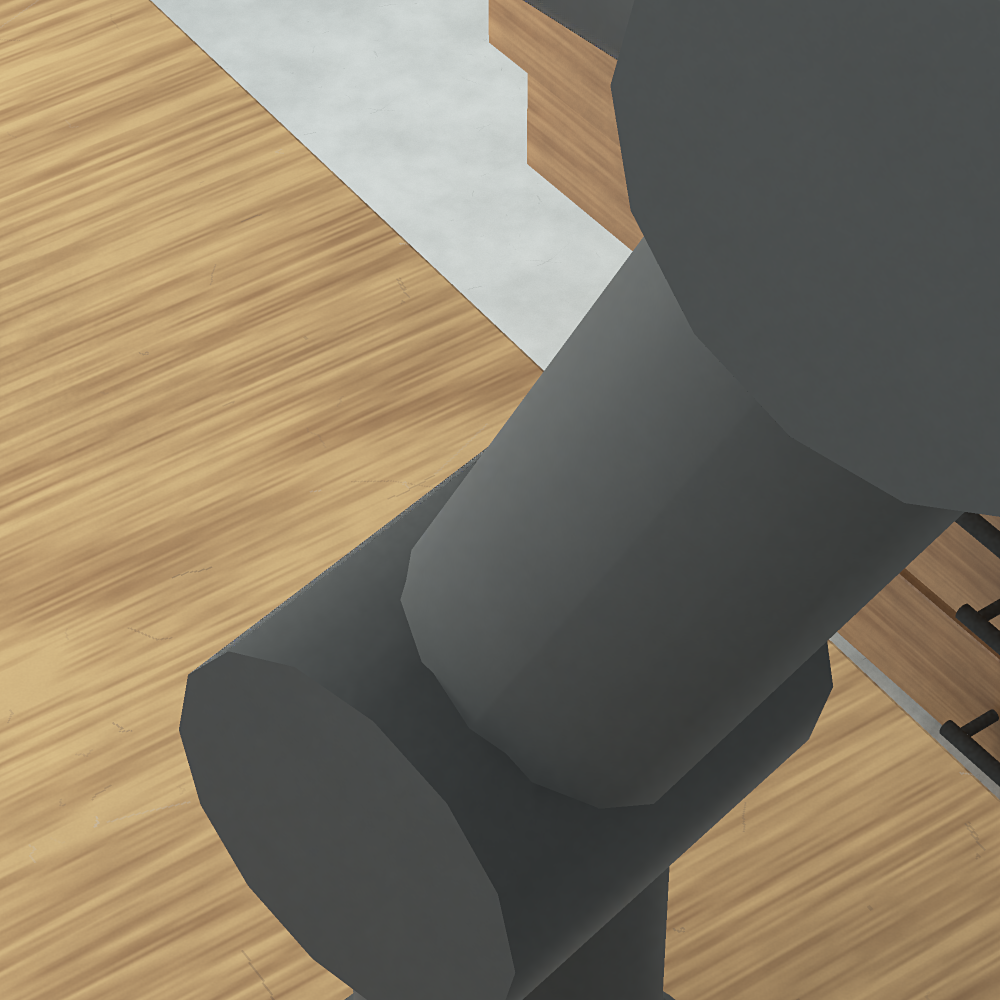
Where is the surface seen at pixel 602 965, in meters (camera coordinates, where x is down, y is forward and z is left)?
(0.100, 0.678, -0.022)

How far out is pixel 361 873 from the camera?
63.7cm

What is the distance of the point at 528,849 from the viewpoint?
607 mm

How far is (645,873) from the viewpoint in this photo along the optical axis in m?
0.647

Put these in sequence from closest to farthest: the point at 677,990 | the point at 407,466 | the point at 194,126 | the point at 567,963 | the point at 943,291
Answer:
the point at 943,291, the point at 567,963, the point at 677,990, the point at 407,466, the point at 194,126

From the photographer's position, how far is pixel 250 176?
110.3cm

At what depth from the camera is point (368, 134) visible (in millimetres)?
2407

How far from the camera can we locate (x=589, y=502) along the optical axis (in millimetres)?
541

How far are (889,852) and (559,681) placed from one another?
325mm

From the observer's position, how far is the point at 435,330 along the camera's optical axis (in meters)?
1.043

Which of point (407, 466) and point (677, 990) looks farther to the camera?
point (407, 466)

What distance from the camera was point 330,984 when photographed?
0.849 metres

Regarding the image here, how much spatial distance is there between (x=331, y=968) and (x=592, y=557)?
0.528 feet

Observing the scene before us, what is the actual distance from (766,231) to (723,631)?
0.118 m

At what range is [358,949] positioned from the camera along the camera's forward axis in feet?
2.153

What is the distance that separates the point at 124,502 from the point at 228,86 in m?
0.218

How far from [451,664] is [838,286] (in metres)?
0.181

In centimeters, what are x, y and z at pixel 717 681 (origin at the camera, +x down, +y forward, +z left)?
(3.3, 56.5, -3.9)

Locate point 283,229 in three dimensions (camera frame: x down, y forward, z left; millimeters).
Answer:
(-93, 1082, 74)

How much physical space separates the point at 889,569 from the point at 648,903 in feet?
0.549

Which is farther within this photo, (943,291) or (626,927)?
(626,927)

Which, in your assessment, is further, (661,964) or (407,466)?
(407,466)

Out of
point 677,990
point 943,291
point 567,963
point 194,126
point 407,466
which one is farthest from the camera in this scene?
point 194,126
